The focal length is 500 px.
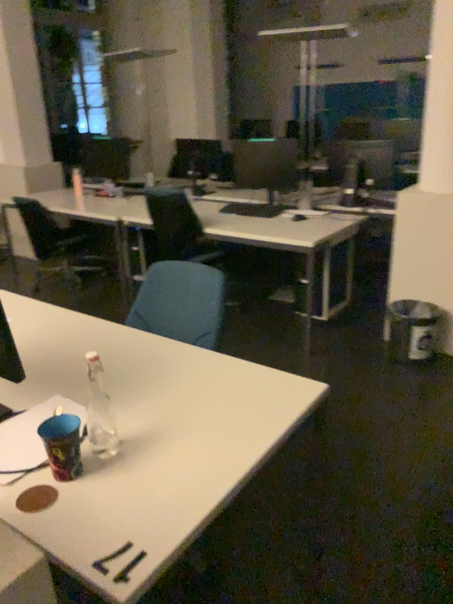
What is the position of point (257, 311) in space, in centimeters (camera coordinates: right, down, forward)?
(24, 12, 382)

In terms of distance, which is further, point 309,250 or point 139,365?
point 309,250

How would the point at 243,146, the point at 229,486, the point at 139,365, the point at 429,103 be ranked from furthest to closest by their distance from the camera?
the point at 243,146
the point at 429,103
the point at 139,365
the point at 229,486

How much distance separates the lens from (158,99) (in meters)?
4.45

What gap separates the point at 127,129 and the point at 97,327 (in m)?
3.23

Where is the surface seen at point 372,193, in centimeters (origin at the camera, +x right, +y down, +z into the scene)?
(111, -76, 379)

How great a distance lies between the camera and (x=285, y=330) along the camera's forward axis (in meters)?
3.47

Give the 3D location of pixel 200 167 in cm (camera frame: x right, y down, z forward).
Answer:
(-22, -112, 443)

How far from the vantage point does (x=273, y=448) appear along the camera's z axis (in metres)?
1.21

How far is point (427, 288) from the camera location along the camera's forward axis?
3033 millimetres

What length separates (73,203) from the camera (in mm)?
4531

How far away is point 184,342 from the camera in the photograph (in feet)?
5.94

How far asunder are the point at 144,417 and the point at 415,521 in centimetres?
120

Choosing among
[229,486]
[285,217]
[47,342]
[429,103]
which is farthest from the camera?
[285,217]

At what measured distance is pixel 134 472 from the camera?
1101mm

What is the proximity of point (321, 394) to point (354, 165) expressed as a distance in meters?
2.75

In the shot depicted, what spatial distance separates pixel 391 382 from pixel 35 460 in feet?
6.99

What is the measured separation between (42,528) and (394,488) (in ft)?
4.99

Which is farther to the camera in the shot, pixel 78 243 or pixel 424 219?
pixel 78 243

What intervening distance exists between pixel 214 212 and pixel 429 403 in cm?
199

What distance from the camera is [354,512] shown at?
1.92 m

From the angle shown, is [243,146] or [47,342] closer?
[47,342]

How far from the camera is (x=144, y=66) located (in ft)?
14.4
